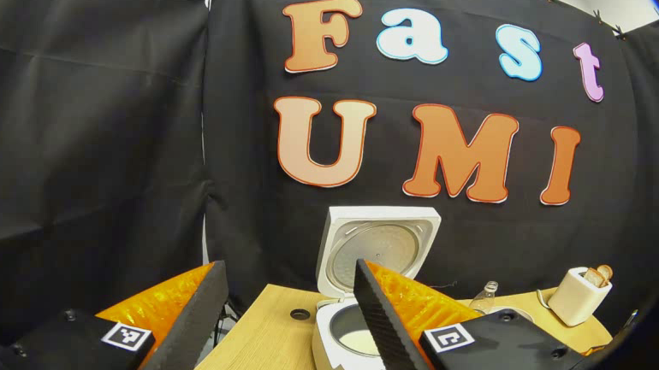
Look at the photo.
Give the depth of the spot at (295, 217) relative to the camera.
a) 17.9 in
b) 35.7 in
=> b) 35.7 in
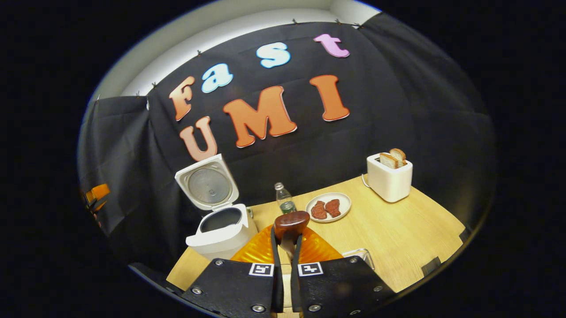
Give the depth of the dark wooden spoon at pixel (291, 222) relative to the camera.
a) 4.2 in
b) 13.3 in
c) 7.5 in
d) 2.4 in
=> a) 4.2 in
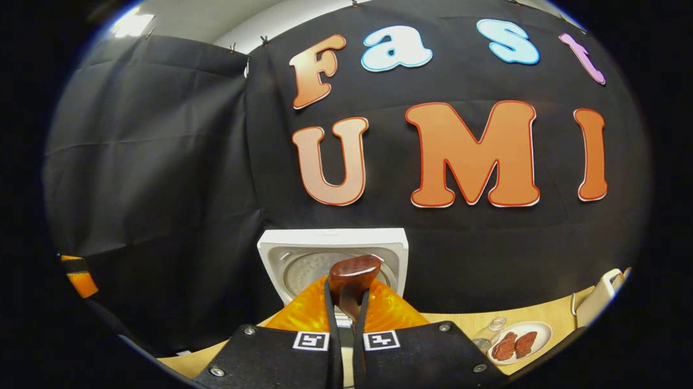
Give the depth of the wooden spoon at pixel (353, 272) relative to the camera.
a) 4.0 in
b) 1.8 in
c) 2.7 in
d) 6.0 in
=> a) 4.0 in
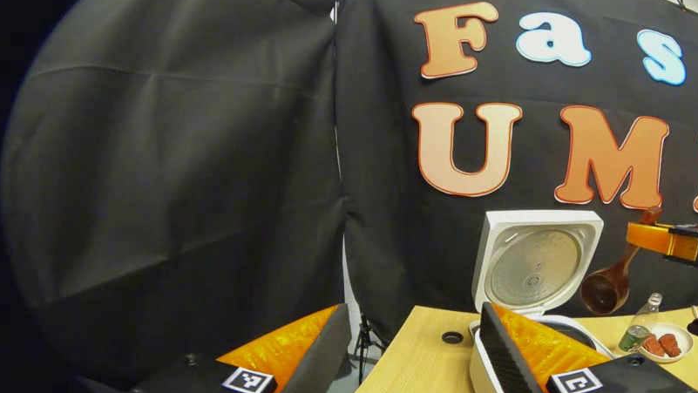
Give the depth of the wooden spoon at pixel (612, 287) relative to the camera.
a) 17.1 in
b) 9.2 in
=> b) 9.2 in
